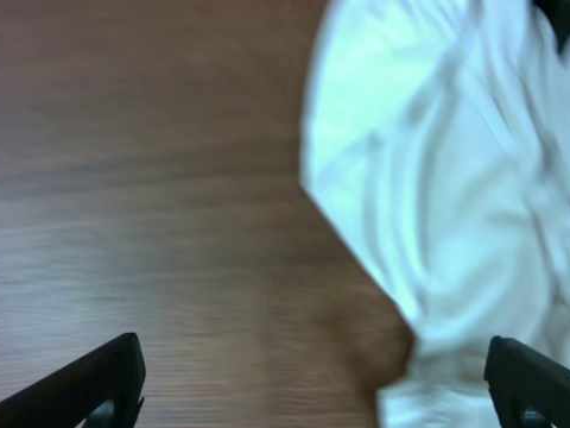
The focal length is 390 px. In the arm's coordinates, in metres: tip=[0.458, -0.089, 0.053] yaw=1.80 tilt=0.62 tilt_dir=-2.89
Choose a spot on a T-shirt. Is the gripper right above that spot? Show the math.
T-shirt: pixel (517, 178)
Spot straight below the gripper: (325, 328)
Offset right in the picture ≈ 0.078 m
Offset up in the picture ≈ 0.061 m
Picture right, in the arm's axes = (cos(yaw), sin(yaw)) = (cos(1.80), sin(1.80)) = (-0.227, 0.974)
Picture up, in the arm's axes = (-sin(yaw), cos(yaw)) = (-0.974, -0.227)
Move = offset right * picture right + offset up * picture up = 0.078 * (-0.227, 0.974) + 0.061 * (-0.974, -0.227) = (-0.077, 0.062) m
Target = tip + move = (0.458, -0.089) + (-0.077, 0.062) = (0.381, -0.027) m
Distance to move = sqrt((-0.077)^2 + 0.062^2) = 0.099 m
Lined up (within 0.02 m)? 0.099 >= 0.02, so no
